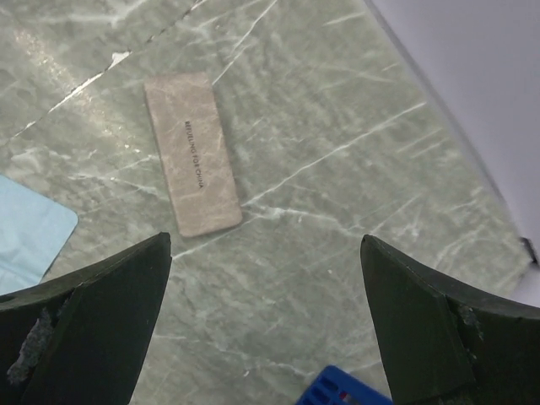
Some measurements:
> I need to know whether the light blue cloth at pixel (x=36, y=225) is less than 19 cm from the hand's fingertips. Reply YES or NO.
NO
